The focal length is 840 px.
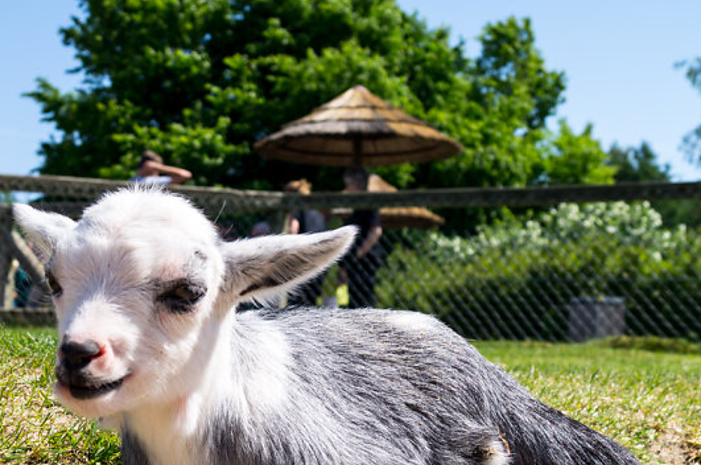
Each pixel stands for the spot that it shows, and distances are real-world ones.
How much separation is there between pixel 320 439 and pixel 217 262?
766 mm

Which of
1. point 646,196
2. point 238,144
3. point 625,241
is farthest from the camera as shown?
point 238,144

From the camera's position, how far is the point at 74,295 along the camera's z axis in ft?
8.43

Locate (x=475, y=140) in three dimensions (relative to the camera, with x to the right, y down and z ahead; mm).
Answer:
(3730, -2742, 26869)

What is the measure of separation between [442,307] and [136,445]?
872 cm

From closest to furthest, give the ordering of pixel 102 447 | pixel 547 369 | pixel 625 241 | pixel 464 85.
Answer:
pixel 102 447, pixel 547 369, pixel 625 241, pixel 464 85

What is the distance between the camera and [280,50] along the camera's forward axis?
2575 cm

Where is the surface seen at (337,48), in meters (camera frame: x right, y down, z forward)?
(-0.47, -5.52, 26.26)

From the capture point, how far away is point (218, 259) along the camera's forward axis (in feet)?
9.40

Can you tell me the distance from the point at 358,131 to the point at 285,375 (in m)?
8.92

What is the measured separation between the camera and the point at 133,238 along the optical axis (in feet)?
8.55

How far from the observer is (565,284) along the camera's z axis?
13.0 metres

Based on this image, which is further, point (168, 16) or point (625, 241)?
point (168, 16)

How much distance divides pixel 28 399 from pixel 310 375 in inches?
62.2

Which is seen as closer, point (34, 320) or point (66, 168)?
point (34, 320)

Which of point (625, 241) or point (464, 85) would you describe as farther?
point (464, 85)

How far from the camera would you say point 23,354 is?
15.3 ft

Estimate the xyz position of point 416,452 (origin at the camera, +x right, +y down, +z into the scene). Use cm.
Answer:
(26, 88, 336)

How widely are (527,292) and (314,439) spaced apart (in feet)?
29.4

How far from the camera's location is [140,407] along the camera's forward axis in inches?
107

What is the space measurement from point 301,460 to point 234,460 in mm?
242

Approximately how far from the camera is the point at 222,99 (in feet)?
78.5

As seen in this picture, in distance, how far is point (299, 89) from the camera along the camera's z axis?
2294 cm
